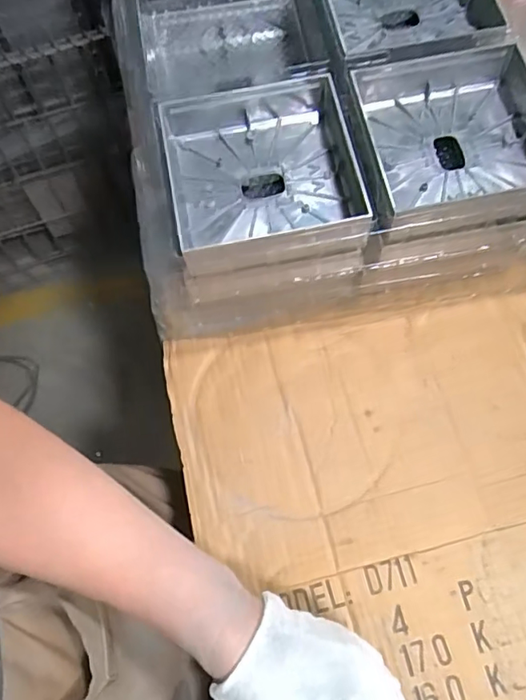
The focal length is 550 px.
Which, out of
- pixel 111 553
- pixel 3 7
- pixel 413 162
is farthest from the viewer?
pixel 3 7

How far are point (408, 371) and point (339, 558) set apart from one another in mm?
162

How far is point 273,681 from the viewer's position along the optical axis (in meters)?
0.274

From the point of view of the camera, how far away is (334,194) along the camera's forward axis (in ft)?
1.423

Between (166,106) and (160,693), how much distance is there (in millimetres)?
432

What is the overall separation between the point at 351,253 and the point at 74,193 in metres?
0.843

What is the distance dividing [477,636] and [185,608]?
0.713 ft

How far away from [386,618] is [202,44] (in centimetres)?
53.0

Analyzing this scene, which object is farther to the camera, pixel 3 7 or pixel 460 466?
pixel 3 7

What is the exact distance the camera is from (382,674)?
0.289 m

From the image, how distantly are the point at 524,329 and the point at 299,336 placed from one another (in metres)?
0.193

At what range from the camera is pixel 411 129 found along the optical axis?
46.0 centimetres

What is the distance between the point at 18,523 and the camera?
0.277 metres

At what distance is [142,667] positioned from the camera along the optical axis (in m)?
0.365

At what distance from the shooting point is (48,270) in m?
1.334

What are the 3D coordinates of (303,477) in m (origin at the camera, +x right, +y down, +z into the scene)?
(0.032, 0.100, 0.425)

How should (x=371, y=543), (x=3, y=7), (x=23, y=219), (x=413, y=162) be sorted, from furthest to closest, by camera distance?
(x=23, y=219), (x=3, y=7), (x=413, y=162), (x=371, y=543)

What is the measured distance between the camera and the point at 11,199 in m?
1.178

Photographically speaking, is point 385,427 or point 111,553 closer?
point 111,553

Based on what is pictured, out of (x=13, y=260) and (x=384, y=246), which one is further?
(x=13, y=260)

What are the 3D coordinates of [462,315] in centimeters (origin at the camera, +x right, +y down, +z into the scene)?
(17.4, -3.0, 47.4)

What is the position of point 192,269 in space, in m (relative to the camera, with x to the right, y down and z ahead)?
(-0.050, -0.057, 0.396)

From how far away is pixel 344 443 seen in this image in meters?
0.436
